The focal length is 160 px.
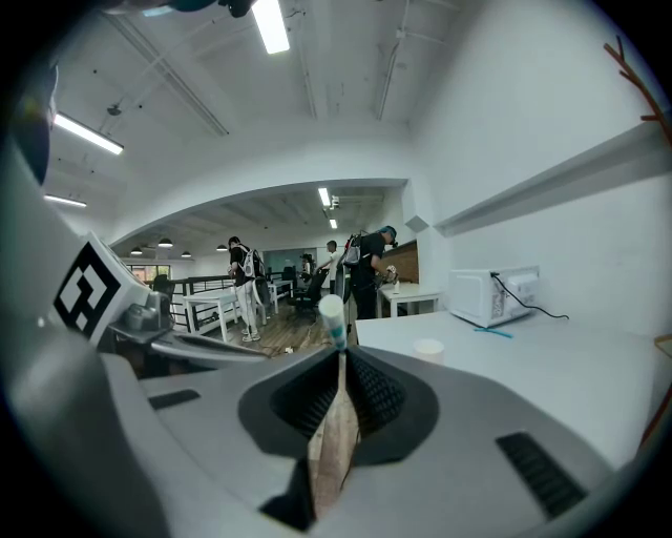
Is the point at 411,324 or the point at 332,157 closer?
the point at 411,324

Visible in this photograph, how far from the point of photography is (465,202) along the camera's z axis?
41.73 inches

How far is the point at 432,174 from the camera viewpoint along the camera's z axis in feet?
4.859

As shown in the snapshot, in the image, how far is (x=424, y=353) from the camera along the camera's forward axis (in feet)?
1.059

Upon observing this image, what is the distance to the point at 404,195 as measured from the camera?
75.41 inches

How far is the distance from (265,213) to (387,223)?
366.8 centimetres

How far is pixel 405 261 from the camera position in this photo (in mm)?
2987

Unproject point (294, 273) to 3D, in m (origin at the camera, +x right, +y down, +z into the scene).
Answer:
(-1.286, 0.157, 4.369)

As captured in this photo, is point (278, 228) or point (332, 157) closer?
point (332, 157)

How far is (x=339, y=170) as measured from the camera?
177.3 cm

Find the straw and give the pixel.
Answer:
(333, 317)

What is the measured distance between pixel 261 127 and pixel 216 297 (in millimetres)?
2560

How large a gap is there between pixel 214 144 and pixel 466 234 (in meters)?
3.748

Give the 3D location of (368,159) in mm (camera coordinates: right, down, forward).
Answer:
(353, -1380, 1762)

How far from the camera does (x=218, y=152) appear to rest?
1.816 m

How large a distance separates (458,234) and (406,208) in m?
0.754

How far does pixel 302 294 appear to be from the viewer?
3.190m

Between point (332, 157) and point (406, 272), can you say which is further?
point (406, 272)
